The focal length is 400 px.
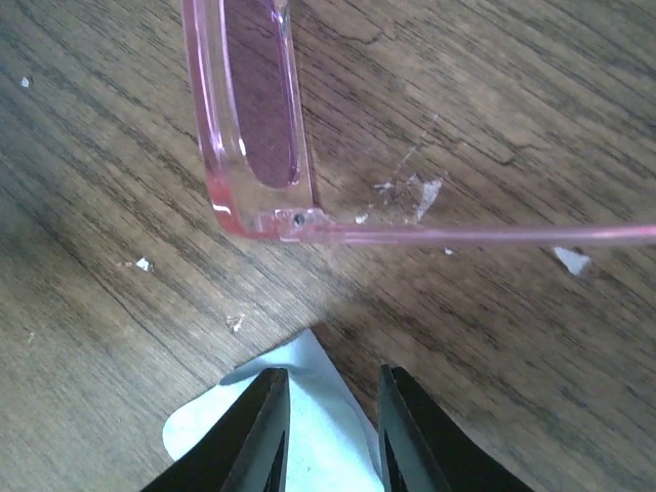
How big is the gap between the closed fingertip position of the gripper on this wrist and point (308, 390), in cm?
1.8

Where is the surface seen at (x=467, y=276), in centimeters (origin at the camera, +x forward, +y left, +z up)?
(10.0, -3.5, -0.8)

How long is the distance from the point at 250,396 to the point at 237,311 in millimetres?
41

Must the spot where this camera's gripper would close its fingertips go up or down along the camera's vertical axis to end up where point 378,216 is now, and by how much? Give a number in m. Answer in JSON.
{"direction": "up", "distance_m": 0.042}

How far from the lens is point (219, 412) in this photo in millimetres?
119

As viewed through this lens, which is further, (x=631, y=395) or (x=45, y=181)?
(x=45, y=181)

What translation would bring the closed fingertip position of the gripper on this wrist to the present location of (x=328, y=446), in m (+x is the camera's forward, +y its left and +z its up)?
(0.016, 0.001, -0.022)

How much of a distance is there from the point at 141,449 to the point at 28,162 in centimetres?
9.9

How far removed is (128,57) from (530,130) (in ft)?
0.366

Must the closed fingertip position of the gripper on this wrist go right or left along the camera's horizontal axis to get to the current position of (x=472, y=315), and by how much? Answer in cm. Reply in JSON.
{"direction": "right", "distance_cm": 3.5}

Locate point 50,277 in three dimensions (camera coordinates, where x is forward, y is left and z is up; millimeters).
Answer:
(129, 90, -10)

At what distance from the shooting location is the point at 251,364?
11.5cm

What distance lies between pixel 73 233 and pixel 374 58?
10.5 centimetres

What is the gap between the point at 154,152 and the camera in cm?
11.7

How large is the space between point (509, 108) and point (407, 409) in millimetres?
72

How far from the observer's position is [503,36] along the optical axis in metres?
0.093

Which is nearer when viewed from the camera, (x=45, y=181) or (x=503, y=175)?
(x=503, y=175)

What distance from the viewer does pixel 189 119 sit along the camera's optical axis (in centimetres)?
11.3

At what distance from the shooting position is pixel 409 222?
0.102m

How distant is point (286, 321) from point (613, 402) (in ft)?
0.274

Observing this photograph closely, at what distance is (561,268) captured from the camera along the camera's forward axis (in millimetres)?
95

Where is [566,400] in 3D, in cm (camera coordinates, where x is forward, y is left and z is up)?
(9.7, -5.9, -3.8)

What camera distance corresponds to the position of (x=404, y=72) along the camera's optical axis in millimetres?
99

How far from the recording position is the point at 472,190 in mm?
98
